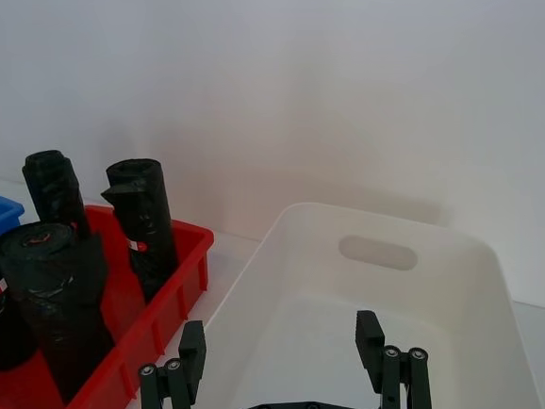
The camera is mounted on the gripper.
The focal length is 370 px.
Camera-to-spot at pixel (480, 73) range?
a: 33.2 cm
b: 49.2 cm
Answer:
a: 33.2 cm
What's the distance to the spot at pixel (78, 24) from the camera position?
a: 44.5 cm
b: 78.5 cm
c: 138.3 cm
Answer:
a: 44.5 cm
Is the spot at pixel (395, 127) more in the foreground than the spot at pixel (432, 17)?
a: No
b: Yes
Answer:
a: No
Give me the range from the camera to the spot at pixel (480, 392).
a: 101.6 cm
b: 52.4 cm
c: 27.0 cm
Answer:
c: 27.0 cm
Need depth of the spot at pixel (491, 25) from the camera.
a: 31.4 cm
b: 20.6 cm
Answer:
a: 31.4 cm
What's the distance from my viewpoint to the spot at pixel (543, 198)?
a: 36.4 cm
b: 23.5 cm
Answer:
a: 36.4 cm
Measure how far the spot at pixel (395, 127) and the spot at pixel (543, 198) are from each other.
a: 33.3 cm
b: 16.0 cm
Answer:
b: 16.0 cm
